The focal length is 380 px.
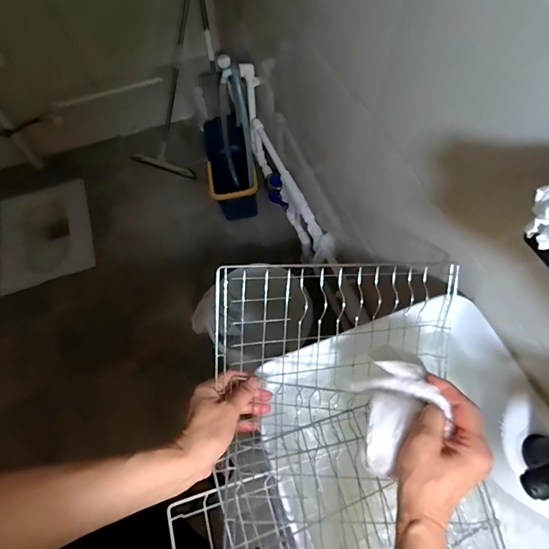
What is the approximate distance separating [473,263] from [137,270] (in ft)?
4.36

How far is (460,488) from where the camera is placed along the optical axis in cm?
34.1

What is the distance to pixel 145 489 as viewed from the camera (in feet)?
1.19

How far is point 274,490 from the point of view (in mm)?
460

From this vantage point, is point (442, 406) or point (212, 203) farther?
point (212, 203)

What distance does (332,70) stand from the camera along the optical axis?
1411 millimetres

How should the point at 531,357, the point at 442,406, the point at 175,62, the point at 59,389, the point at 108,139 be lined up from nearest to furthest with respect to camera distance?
the point at 442,406 → the point at 531,357 → the point at 59,389 → the point at 175,62 → the point at 108,139

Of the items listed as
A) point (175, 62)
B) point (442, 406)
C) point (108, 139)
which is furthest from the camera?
point (108, 139)

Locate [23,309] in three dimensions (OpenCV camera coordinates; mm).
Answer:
(-969, 135, 1468)

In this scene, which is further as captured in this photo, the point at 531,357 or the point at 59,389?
the point at 59,389

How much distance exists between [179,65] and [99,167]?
1.951 feet

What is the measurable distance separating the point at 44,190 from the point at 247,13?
117.0 cm

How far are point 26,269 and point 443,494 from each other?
1860mm

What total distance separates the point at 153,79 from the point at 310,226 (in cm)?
113.8

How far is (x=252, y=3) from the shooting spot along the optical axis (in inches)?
56.18

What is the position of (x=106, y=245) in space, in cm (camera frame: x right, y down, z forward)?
(-72.2, -12.6, 163.5)

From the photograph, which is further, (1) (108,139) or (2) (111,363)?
(1) (108,139)

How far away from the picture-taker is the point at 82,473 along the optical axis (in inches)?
13.50

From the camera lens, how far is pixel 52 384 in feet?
4.74

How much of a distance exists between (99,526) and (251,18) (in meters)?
1.65

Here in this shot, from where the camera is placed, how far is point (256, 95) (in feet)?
4.46

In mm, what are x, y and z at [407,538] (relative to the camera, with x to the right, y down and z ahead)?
(116, 229, 329)

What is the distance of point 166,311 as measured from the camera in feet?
5.18
